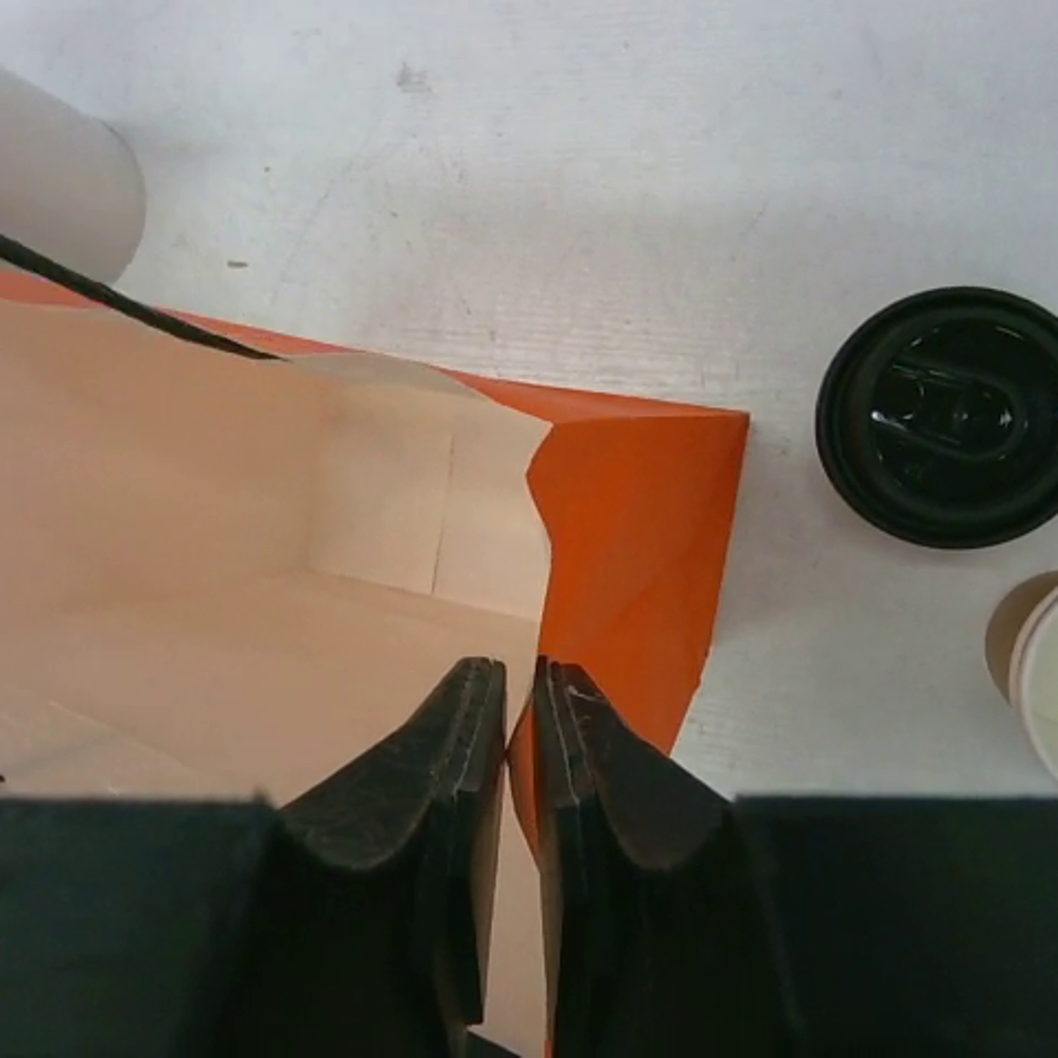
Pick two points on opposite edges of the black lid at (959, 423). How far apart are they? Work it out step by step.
True span ≈ 8.6 cm
Endpoints: (959, 289), (959, 547)
Span in pixels = 547 - 289 = 258 px
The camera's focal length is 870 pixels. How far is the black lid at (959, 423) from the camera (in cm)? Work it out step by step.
Distance = focal length × true span / span in pixels = 870 × 8.6 / 258 = 29.0 cm
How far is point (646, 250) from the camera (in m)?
0.40
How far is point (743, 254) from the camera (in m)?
0.39
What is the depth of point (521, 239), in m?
0.42
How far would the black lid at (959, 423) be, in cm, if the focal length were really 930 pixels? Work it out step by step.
Distance = focal length × true span / span in pixels = 930 × 8.6 / 258 = 31.0 cm
